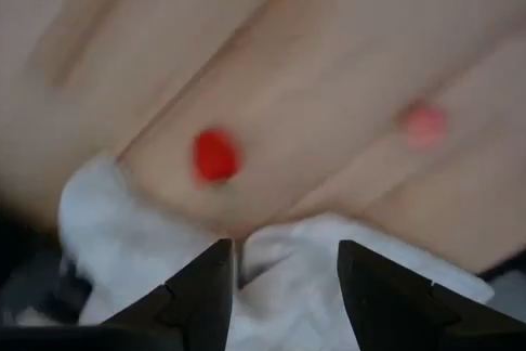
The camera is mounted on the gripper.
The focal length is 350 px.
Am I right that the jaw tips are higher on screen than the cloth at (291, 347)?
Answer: Yes.
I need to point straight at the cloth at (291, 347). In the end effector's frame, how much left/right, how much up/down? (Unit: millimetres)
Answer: Right: 28 mm; down: 215 mm.
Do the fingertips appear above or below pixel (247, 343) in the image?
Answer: Above.
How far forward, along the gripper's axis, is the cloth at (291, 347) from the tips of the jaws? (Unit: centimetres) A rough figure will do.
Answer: 19 cm.
